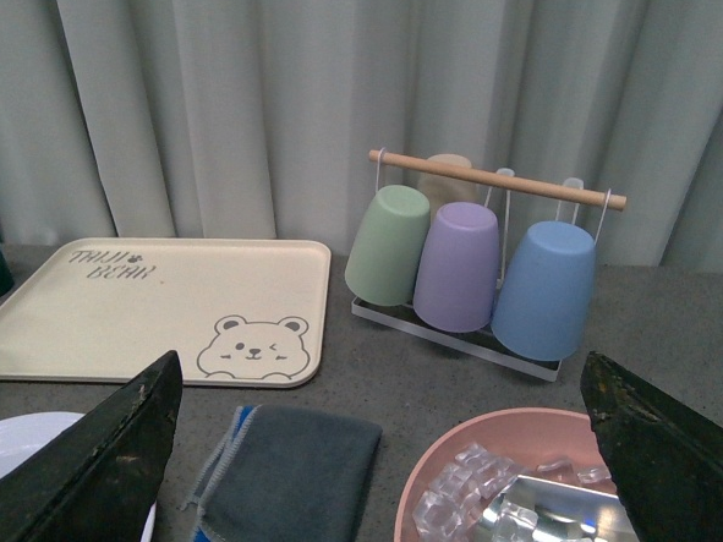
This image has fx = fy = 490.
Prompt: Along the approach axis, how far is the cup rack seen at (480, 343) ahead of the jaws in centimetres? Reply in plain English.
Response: About 31.1 centimeters along the axis.

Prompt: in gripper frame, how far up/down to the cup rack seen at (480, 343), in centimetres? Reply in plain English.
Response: The gripper should go 25.9 centimeters down.

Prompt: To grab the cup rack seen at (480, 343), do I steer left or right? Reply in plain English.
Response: Right, I think.

